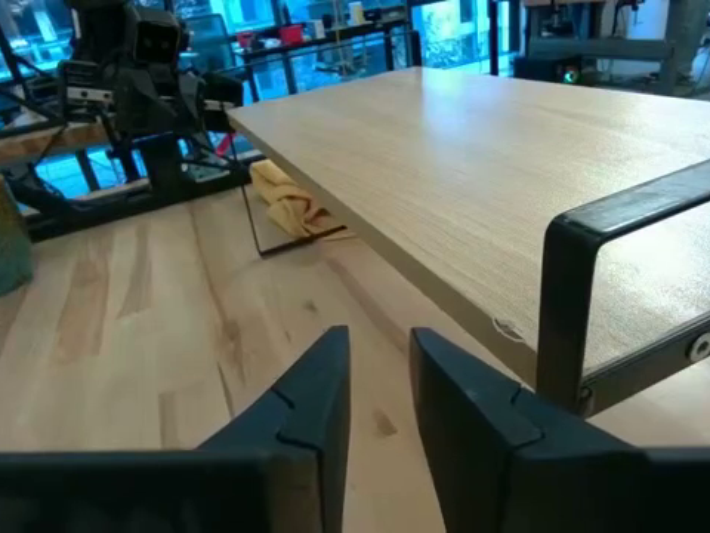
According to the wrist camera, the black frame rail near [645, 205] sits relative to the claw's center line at 4 cm up.
